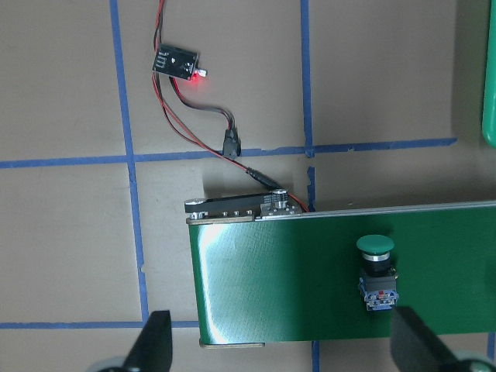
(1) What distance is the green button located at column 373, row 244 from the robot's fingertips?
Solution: Approximately 266 mm.
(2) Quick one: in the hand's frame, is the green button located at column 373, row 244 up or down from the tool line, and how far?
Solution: Down by 32 mm.
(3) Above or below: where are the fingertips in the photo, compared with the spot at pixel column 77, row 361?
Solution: Above.
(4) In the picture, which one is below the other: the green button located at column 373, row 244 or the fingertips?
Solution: The fingertips.
